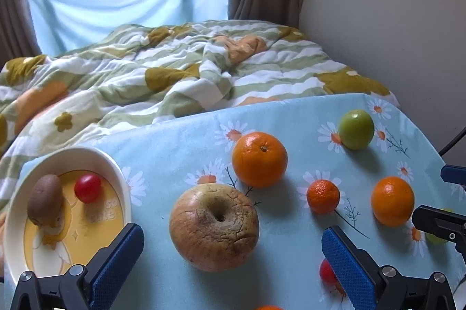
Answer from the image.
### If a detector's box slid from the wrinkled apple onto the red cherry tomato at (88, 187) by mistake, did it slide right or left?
left

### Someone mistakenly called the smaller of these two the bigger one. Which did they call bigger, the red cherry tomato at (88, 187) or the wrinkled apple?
the red cherry tomato

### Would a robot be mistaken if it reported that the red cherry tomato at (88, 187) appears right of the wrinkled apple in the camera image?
yes

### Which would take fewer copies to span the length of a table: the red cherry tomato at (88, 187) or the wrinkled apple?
the wrinkled apple

